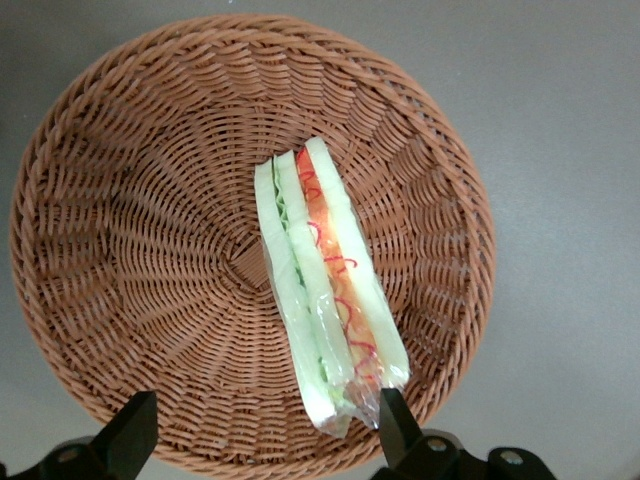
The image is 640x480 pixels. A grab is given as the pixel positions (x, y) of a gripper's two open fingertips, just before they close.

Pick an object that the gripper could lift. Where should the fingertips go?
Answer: [[262, 351], [424, 298]]

